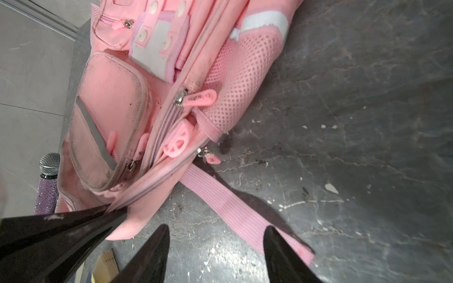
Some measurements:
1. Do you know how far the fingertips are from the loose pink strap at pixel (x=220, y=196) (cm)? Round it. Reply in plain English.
Around 8 cm to the loose pink strap at pixel (x=220, y=196).
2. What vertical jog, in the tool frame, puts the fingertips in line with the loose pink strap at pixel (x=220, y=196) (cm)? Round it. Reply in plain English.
The TCP, moving up or down in the gripper's frame to center on the loose pink strap at pixel (x=220, y=196), needs to go 4 cm down.
